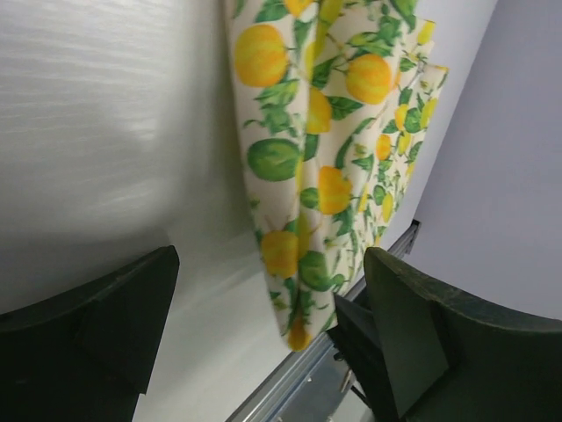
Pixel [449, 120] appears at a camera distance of 0.668m.
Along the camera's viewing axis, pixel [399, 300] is 0.104m out.
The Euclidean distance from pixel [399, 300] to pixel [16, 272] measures 0.117m.
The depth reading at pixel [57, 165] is 0.101m.
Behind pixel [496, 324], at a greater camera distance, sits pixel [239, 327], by 0.185m.
